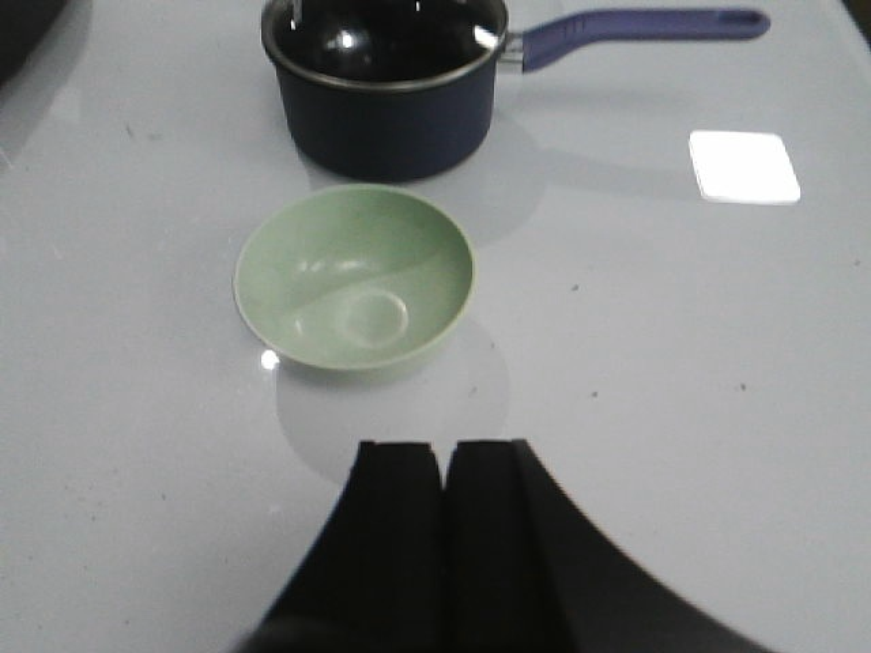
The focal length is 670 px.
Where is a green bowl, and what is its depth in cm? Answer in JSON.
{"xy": [355, 278], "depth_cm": 44.6}
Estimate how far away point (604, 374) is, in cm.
40.3
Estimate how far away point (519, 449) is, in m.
0.112
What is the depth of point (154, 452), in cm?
37.0
